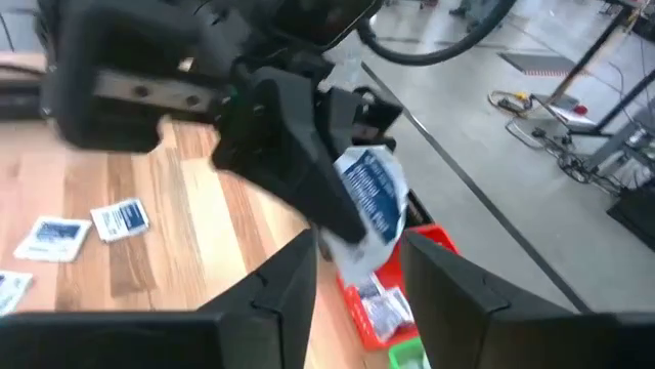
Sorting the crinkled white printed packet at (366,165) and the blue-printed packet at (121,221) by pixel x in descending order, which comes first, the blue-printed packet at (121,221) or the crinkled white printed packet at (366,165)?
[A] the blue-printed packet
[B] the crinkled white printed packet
[B] the crinkled white printed packet
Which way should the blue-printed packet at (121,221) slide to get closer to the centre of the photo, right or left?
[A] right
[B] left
[A] right
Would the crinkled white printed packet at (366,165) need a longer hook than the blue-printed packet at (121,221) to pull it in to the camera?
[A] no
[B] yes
[A] no
